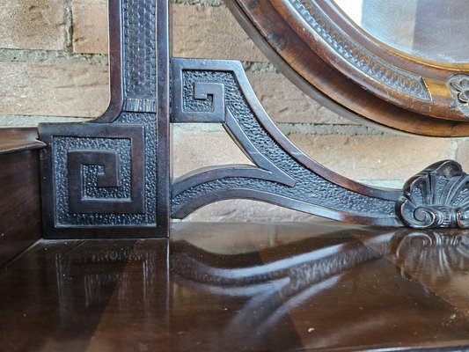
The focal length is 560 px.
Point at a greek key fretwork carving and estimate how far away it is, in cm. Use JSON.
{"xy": [101, 181], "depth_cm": 53.4}
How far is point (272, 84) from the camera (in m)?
0.684
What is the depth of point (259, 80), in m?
0.682
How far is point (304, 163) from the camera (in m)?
0.565
